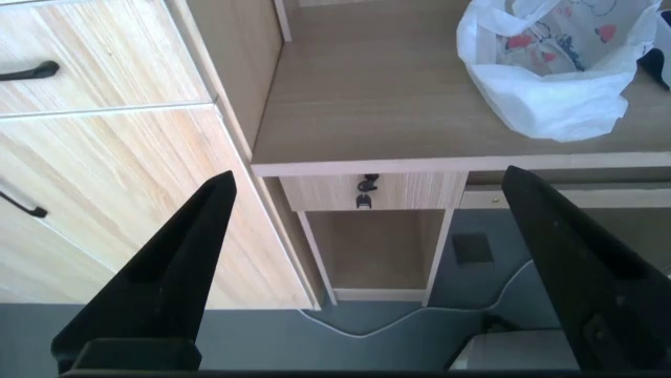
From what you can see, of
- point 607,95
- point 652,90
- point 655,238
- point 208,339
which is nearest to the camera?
point 607,95

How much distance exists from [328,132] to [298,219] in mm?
218

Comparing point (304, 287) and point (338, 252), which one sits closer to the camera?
point (304, 287)

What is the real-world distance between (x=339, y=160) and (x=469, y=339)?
0.659m

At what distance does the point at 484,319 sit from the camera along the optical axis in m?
0.872

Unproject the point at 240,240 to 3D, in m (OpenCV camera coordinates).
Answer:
(-0.156, 0.074, 0.559)

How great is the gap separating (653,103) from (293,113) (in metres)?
0.492

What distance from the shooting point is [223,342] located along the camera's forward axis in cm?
88.1

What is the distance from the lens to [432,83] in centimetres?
49.6

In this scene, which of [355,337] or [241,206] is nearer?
[241,206]

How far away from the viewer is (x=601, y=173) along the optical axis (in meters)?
0.501

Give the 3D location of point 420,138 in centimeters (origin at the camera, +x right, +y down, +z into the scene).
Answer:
(11.0, -7.4, 44.0)

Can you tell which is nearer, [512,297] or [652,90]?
[652,90]

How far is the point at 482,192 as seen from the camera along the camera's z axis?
0.500 m

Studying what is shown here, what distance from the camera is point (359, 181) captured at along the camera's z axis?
0.462 meters

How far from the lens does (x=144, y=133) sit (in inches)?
14.71

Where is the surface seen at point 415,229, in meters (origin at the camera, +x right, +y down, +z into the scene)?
(0.211, 0.090, 0.906)

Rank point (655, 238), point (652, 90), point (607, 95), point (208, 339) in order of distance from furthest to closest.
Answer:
point (208, 339) → point (655, 238) → point (652, 90) → point (607, 95)

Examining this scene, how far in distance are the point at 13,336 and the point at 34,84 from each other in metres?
0.921

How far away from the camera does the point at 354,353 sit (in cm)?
84.3

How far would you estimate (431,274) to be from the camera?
0.749m

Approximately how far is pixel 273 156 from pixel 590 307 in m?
0.383

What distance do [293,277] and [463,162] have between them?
1.331 ft
